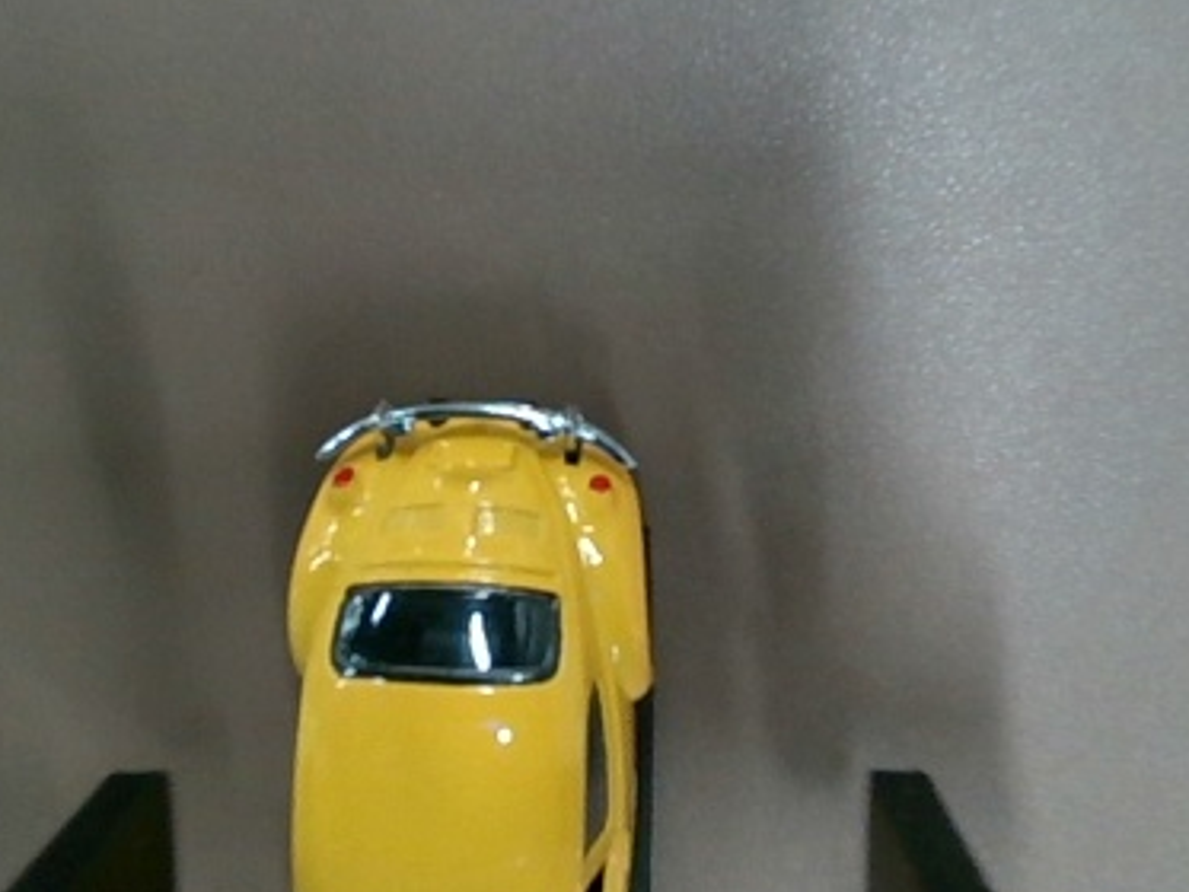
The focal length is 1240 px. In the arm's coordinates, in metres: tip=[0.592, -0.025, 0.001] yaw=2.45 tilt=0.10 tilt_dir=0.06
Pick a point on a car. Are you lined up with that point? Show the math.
Car: pixel (473, 782)
Spot straight below the gripper: (522, 802)
Error right in the picture: about -0.002 m
Error up in the picture: about 0.018 m
Picture right, in the arm's axes = (cos(yaw), sin(yaw)) = (cos(2.45), sin(2.45)) = (-0.770, 0.638)
Picture up, in the arm's axes = (-sin(yaw), cos(yaw)) = (-0.638, -0.770)
Move = error right * picture right + error up * picture up = -0.002 * (-0.770, 0.638) + 0.018 * (-0.638, -0.770) = (-0.010, -0.015) m
Goal = tip + move = (0.592, -0.025) + (-0.010, -0.015) = (0.582, -0.040) m
Length of the move = sqrt((-0.010)^2 + (-0.015)^2) = 0.018 m
Lined up (within 0.02 m)? 0.018 < 0.02, so yes
